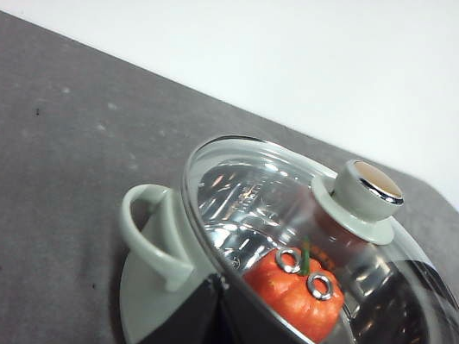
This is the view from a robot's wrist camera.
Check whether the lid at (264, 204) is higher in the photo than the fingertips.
Yes.
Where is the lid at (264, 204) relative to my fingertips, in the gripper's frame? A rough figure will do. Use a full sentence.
Go 0.05 m to the right, 0.06 m down and 0.24 m forward.
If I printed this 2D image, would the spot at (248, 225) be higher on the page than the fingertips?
Yes.
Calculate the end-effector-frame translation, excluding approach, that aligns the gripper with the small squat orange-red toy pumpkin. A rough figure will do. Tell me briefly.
Move 0.07 m to the right and 0.10 m down.
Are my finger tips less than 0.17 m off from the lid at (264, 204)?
No
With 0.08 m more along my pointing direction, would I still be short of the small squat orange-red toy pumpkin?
Yes
